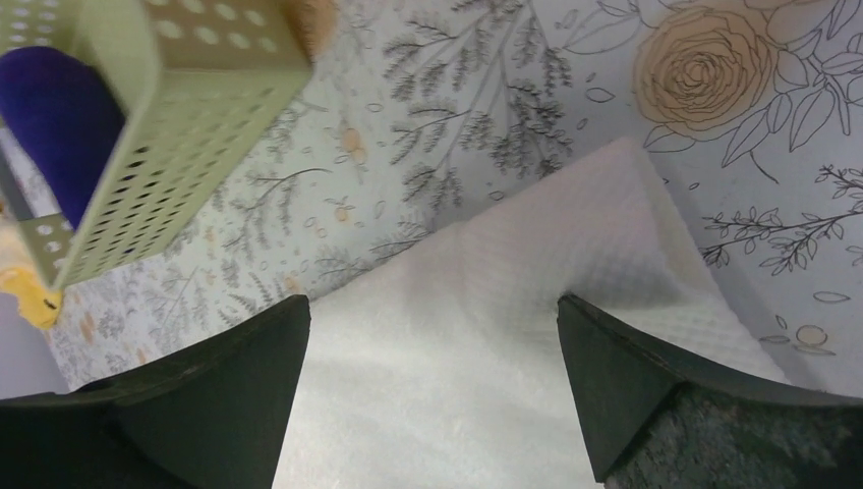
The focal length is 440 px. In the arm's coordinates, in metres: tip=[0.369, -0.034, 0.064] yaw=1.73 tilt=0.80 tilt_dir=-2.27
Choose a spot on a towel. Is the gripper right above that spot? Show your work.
Towel: at (436, 406)
Where the gripper would land: (483, 271)
Offset right in the picture ≈ -0.031 m
Offset up in the picture ≈ -0.086 m
Picture right, in the arm's axes = (cos(yaw), sin(yaw)) = (cos(1.73), sin(1.73)) = (-0.159, 0.987)
Picture up, in the arm's axes = (-sin(yaw), cos(yaw)) = (-0.987, -0.159)
Move = offset right × picture right + offset up × picture up = -0.031 × (-0.159, 0.987) + (-0.086) × (-0.987, -0.159) = (0.090, -0.017) m
New position = tip + move = (0.369, -0.034) + (0.090, -0.017) = (0.459, -0.051) m
Length of the move = √(0.090² + (-0.017)²) = 0.092 m
Lined up (within 0.02 m)? 0.092 ≥ 0.02, so no
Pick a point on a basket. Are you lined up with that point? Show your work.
Basket: at (202, 65)
Where the gripper would land: (483, 271)
Offset right in the picture ≈ -0.105 m
Offset up in the picture ≈ 0.079 m
Picture right, in the arm's axes = (cos(yaw), sin(yaw)) = (cos(1.73), sin(1.73)) = (-0.159, 0.987)
Picture up, in the arm's axes = (-sin(yaw), cos(yaw)) = (-0.987, -0.159)
Move = offset right × picture right + offset up × picture up = -0.105 × (-0.159, 0.987) + 0.079 × (-0.987, -0.159) = (-0.061, -0.116) m
New position = tip + move = (0.369, -0.034) + (-0.061, -0.116) = (0.308, -0.150) m
Length of the move = √((-0.061)² + (-0.116)²) = 0.131 m
Lined up (within 0.02 m)? 0.131 ≥ 0.02, so no
